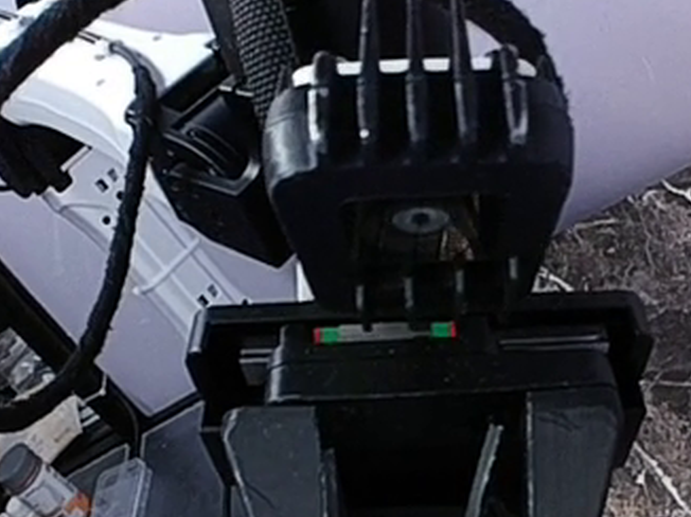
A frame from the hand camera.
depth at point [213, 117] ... 0.25 metres
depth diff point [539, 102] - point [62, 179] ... -0.36 metres
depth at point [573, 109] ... 0.70 metres
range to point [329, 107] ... 0.08 metres
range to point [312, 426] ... 0.13 metres
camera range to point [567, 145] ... 0.08 metres
